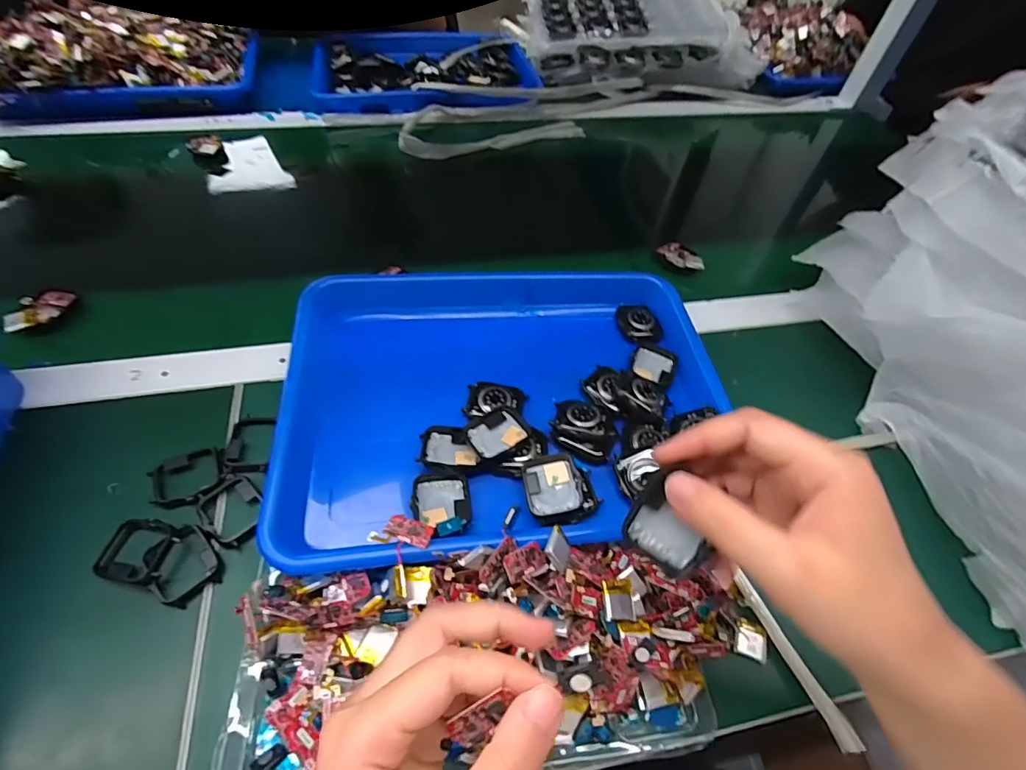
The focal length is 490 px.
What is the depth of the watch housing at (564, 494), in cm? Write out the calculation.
Edges: (543, 456), (571, 523)
Physical size ≈ 4.9 cm
Size in pixels = √((571 - 543)² + (523 - 456)²) = 73 px
Distance from the camera = focal length · physical size / size in pixels = 490 · 4.9 / 73 = 32.9 cm
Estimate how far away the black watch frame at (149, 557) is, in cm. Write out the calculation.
Edges: (155, 518), (119, 583)
Physical size ≈ 4.7 cm
Size in pixels = √((155 - 119)² + (583 - 518)²) = 74 px
Distance from the camera = focal length · physical size / size in pixels = 490 · 4.7 / 74 = 31.1 cm
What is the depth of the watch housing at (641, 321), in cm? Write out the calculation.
Edges: (616, 325), (660, 325)
Physical size ≈ 3.9 cm
Size in pixels = 660 - 616 = 44 px
Distance from the camera = focal length · physical size / size in pixels = 490 · 3.9 / 44 = 43.4 cm
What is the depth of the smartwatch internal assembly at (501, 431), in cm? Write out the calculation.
Edges: (471, 446), (521, 418)
Physical size ≈ 4.1 cm
Size in pixels = √((521 - 471)² + (446 - 418)²) = 57 px
Distance from the camera = focal length · physical size / size in pixels = 490 · 4.1 / 57 = 35.2 cm
